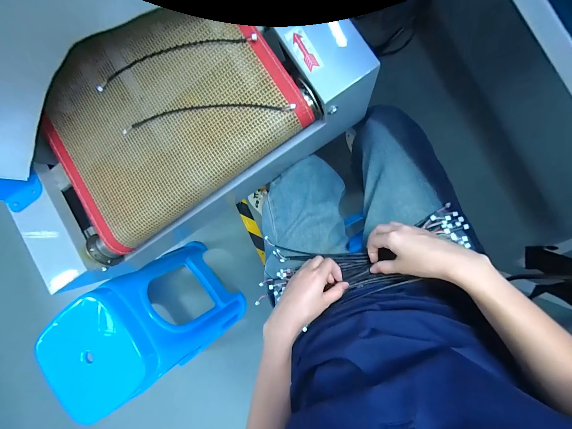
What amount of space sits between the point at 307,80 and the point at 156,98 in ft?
0.804

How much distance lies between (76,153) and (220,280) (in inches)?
24.13

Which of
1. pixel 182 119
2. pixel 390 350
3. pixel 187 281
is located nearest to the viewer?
pixel 390 350

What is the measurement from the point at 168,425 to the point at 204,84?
7.488 ft

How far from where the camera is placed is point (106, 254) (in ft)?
1.429

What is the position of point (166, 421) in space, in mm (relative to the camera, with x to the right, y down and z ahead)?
(-840, 1449, 1774)

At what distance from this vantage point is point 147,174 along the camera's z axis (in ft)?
1.318

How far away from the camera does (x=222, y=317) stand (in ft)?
2.883

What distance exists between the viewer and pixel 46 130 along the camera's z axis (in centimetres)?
42.7

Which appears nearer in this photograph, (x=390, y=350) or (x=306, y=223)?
(x=390, y=350)

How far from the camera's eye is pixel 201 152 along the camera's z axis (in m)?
0.389

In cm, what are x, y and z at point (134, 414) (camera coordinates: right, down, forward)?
(-99.7, 131.4, 166.4)

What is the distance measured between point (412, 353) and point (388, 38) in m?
1.010

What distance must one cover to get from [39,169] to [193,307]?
2.604ft

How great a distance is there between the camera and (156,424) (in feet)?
5.685

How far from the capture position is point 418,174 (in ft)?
1.363

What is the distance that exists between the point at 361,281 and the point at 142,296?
0.583 meters

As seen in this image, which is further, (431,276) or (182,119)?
(182,119)

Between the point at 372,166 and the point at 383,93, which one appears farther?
the point at 383,93

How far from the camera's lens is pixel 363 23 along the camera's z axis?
873 millimetres

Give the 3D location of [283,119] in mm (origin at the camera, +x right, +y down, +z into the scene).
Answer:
(-4, -139, 368)

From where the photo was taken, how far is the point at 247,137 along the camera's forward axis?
37.6 centimetres

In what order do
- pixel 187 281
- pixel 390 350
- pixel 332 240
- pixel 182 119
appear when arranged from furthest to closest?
pixel 187 281, pixel 332 240, pixel 182 119, pixel 390 350
